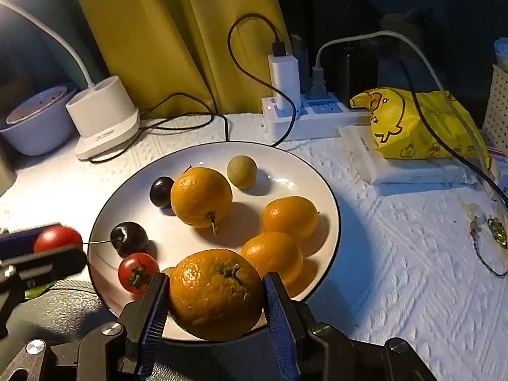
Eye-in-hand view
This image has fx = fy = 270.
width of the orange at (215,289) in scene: 4.0 centimeters.
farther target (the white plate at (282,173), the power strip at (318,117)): The power strip.
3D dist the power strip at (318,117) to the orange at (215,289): 22.9 centimeters.
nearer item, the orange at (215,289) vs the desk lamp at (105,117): The orange.
